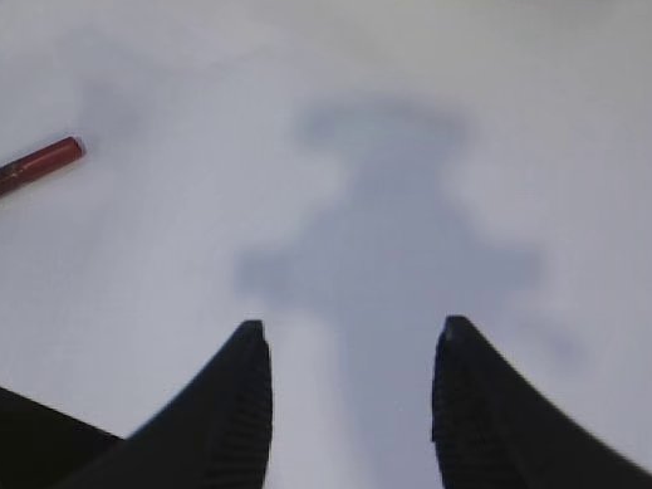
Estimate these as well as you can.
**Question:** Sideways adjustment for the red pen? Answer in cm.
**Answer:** left by 17.5

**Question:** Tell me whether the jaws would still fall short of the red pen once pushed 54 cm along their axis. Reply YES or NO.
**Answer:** NO

